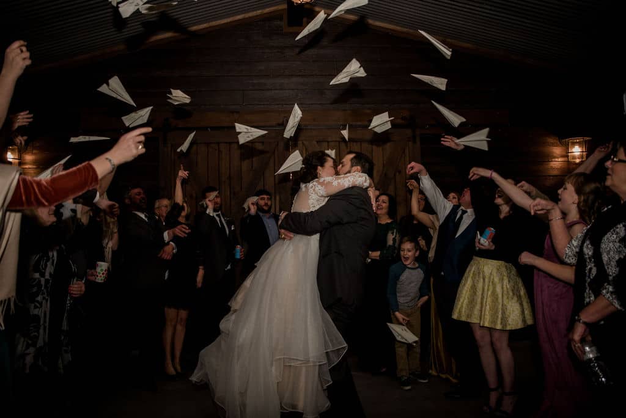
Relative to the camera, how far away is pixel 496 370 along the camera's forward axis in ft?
11.7

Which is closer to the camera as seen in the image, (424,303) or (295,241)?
(295,241)

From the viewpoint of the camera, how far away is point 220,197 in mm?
6801

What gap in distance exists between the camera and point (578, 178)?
283 cm

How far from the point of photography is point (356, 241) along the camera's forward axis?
2.97 meters

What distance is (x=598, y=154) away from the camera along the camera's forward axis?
130 inches

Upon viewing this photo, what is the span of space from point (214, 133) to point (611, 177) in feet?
18.1

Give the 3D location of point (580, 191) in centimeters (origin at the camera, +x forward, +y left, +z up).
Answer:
(279, -154, 10)

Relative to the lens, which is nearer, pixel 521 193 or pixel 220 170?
pixel 521 193

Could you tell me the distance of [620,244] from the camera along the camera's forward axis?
1.96 meters

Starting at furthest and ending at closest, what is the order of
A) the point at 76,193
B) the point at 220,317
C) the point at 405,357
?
the point at 220,317
the point at 405,357
the point at 76,193

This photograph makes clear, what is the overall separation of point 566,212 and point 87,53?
653 centimetres

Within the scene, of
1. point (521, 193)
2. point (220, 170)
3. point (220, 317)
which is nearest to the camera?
point (521, 193)

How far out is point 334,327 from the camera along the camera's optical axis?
290 centimetres

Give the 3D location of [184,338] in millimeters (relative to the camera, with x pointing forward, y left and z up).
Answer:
(5953, 1566, -1589)

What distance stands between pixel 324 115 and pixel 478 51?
2.53 meters

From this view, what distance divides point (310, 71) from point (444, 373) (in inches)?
182

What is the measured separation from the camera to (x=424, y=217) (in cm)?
496

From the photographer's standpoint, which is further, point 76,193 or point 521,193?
point 521,193

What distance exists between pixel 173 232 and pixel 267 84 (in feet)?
10.9

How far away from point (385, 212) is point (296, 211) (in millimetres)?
1880

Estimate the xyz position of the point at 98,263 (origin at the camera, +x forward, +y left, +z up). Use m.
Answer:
(3.78, 1.66, -0.42)

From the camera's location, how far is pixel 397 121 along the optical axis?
7.04m
